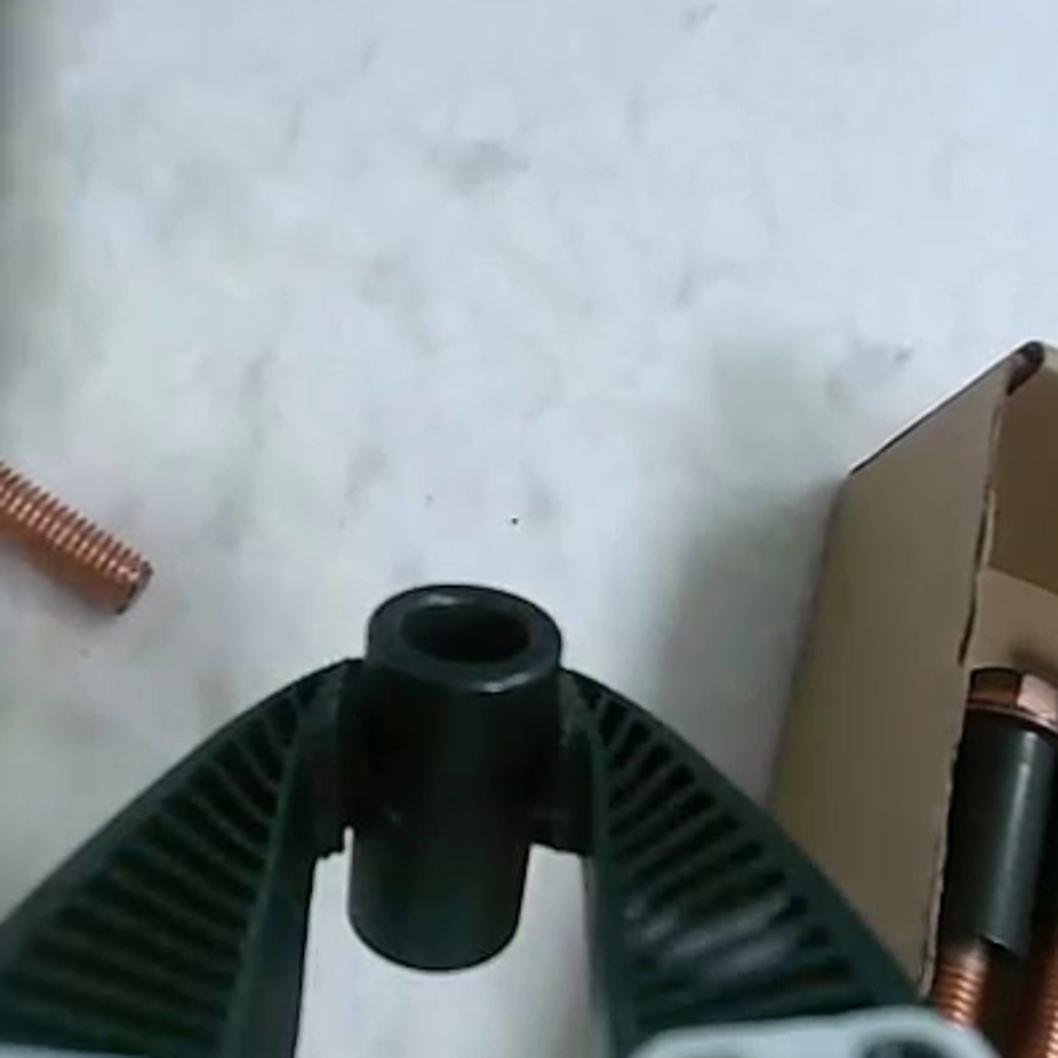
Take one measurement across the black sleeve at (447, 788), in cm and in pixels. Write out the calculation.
True size ≈ 4.3 cm
Edges: (438, 971), (458, 587)
Apparent size = sqrt((458 - 438)^2 + (971 - 587)^2) = 385 px
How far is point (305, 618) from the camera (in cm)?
18.8
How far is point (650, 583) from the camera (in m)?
0.208
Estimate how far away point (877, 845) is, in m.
0.165
